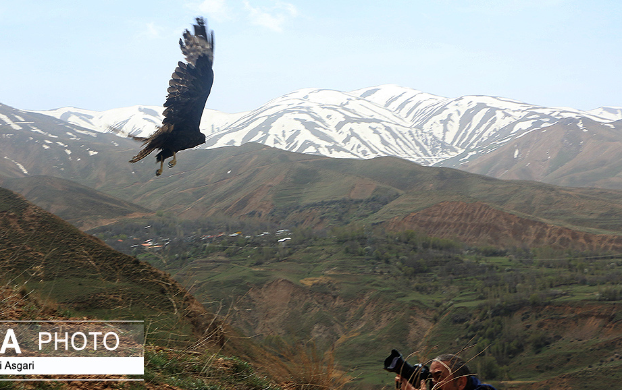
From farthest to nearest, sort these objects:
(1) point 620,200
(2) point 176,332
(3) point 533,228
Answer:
1. (1) point 620,200
2. (3) point 533,228
3. (2) point 176,332

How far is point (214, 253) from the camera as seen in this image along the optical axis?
49.8 metres

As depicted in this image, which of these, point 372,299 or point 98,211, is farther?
point 98,211

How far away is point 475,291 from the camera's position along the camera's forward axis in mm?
42416

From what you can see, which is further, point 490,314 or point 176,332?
point 490,314

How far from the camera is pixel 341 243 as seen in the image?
54175 mm

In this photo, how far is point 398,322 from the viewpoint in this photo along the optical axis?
3705 centimetres

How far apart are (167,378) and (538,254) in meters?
56.3

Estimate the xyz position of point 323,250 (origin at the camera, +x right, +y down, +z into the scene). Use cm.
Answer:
(126, 588, 5299)

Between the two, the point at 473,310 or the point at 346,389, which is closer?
the point at 346,389

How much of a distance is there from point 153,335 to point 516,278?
44365 millimetres

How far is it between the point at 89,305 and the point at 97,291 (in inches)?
27.0

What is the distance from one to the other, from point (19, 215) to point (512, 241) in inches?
2165

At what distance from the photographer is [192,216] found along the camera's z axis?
258 ft

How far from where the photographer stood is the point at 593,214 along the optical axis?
67.7 metres

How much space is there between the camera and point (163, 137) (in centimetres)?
491

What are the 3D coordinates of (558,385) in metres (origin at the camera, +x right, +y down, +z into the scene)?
(13.31, 10.30, 27.42)

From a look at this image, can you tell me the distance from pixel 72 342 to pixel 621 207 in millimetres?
78356

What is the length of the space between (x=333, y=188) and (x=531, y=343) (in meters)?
48.9

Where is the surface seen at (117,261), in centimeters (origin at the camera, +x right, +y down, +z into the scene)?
(-484, 167, 1248)

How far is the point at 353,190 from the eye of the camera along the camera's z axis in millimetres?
78087

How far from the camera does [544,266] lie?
164 ft

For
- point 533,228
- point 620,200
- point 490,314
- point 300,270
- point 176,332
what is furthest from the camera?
point 620,200
